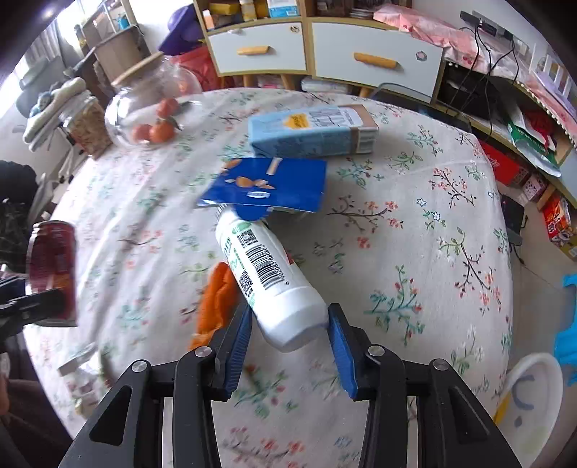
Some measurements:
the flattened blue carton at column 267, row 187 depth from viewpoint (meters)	0.153
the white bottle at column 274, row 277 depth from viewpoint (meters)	0.112
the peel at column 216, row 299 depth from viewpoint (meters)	0.139
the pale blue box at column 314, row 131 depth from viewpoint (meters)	0.170
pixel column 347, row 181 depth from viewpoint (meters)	0.186
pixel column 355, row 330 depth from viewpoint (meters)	0.094
